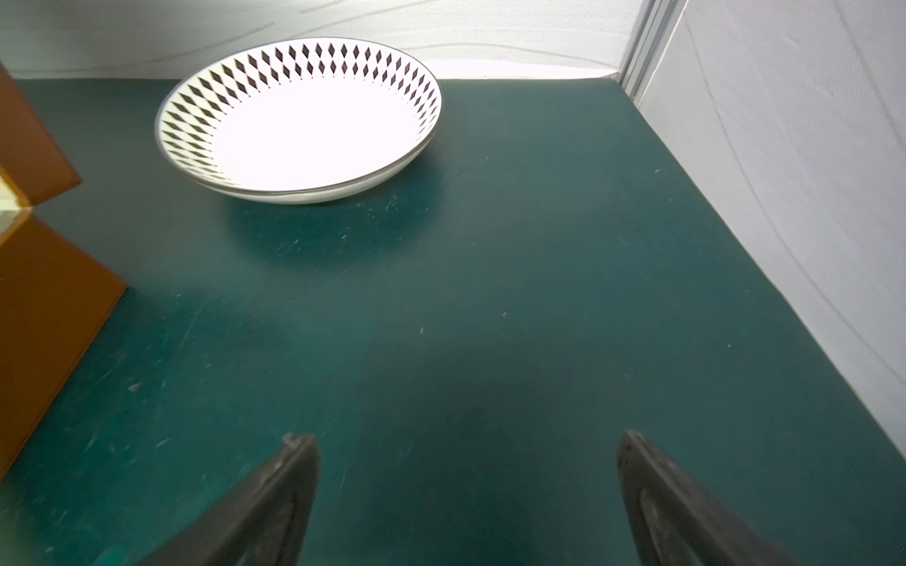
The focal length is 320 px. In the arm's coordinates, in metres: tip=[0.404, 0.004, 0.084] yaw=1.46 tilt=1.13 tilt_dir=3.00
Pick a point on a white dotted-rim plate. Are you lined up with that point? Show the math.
White dotted-rim plate: at (300, 118)
Going straight down, the gripper lands at: (453, 491)
Gap right in the image ≈ -0.158 m
Gap up in the image ≈ 0.284 m
Image right, in the arm's axes = (cos(yaw), sin(yaw)) = (cos(1.46), sin(1.46)) = (0.111, 0.994)
Image up, in the arm's axes = (-sin(yaw), cos(yaw)) = (-0.994, 0.111)
Move = gap right × image right + gap up × image up = -0.158 × (0.111, 0.994) + 0.284 × (-0.994, 0.111) = (-0.300, -0.126) m
Goal = tip + move = (0.404, 0.004) + (-0.300, -0.126) = (0.104, -0.122) m
Length of the move = √((-0.300)² + (-0.126)²) = 0.325 m
Lined up (within 0.02 m)? 0.325 ≥ 0.02, so no
